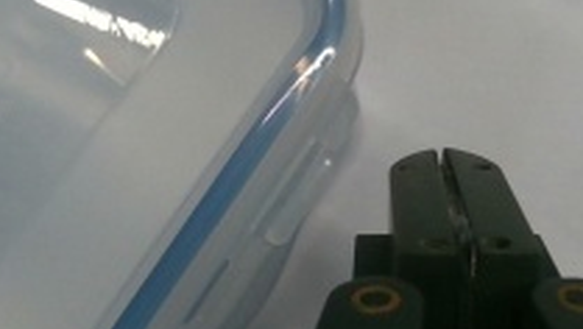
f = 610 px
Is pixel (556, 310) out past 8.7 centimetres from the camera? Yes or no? no
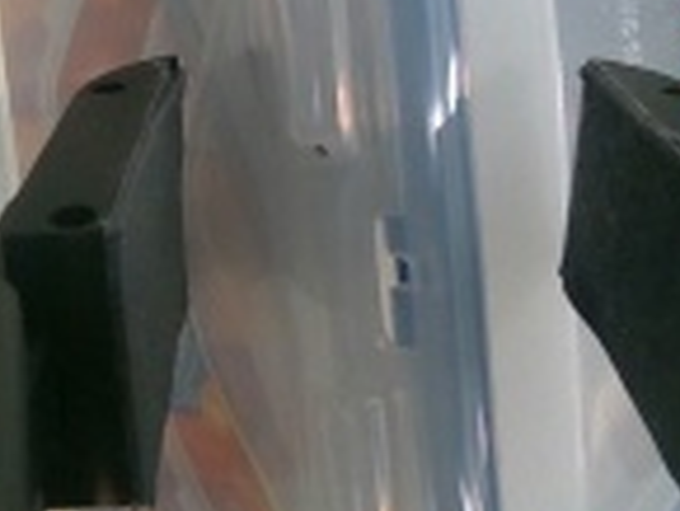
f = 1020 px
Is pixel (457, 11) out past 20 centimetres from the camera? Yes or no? no
